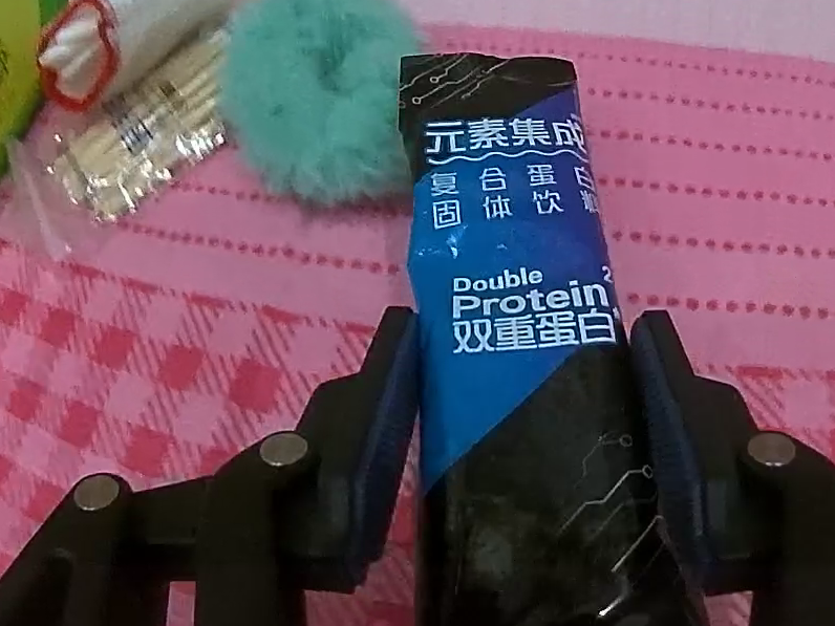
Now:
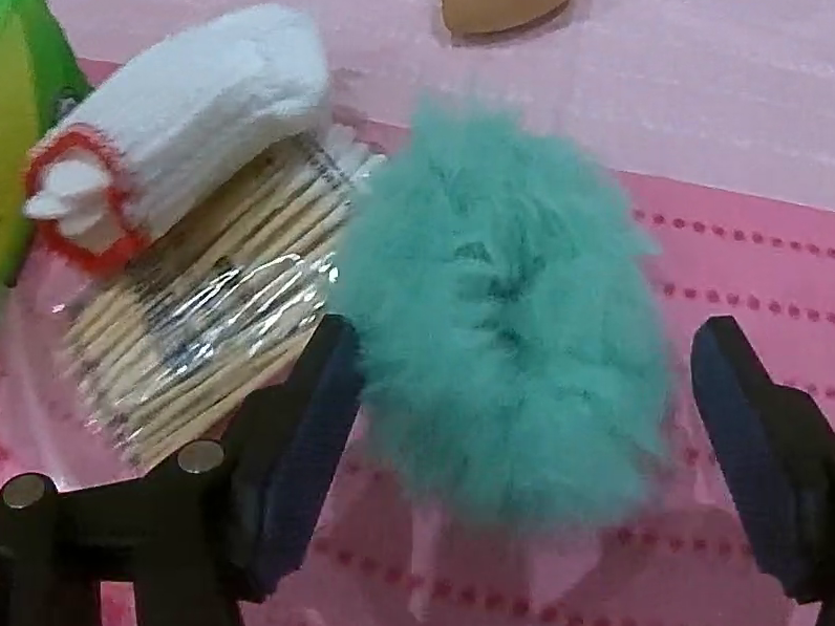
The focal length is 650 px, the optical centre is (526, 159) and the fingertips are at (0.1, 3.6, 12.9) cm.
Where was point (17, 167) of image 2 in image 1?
[30, 49]
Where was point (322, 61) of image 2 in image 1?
out of view
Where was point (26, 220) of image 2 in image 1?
[36, 81]
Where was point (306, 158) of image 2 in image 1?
[220, 26]
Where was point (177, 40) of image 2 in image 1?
out of view
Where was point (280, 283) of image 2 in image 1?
[202, 92]
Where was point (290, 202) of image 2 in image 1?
[209, 50]
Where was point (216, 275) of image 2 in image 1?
[163, 97]
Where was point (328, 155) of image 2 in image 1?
[233, 24]
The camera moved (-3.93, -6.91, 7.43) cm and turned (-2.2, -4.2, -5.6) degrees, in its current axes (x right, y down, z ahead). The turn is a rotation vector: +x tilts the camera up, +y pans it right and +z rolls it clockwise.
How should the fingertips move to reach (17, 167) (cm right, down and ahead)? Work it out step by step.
Same point in image 1: (30, 49)
Lens distortion: too large to triangulate
Estimated depth ≈ 14.4 cm
Right of the camera ≈ -14.6 cm
Down from the camera ≈ 0.2 cm
Offset = (right, down, depth) - fingertips = (-14.6, 0.2, 14.4) - (0.1, 3.6, 12.9) = (-14.7, -3.4, 1.5) cm
Between the fingers? no
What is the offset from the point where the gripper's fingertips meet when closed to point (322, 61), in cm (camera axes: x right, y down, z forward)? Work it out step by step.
Same point in image 1: out of view, so can't triangulate
Estimated depth ≈ 14.0 cm
Right of the camera ≈ -4.6 cm
Down from the camera ≈ -2.2 cm
Offset = (right, down, depth) - fingertips = (-4.6, -2.2, 14.0) - (0.1, 3.6, 12.9) = (-4.7, -5.8, 1.1) cm
Between the fingers? no
